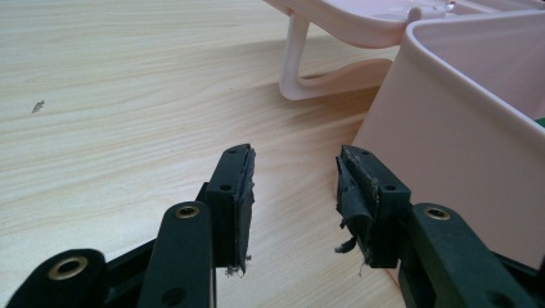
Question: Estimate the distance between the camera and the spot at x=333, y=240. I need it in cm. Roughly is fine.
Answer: 19

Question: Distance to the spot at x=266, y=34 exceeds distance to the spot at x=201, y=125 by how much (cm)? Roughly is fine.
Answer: 13

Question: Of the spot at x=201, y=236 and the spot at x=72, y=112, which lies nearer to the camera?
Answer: spot at x=201, y=236

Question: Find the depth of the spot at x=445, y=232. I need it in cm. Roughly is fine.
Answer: 6

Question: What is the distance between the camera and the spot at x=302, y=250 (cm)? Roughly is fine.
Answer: 18

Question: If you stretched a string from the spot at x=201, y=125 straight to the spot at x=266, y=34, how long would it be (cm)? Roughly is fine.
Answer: 20

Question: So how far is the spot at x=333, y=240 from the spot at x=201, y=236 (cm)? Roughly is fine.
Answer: 15

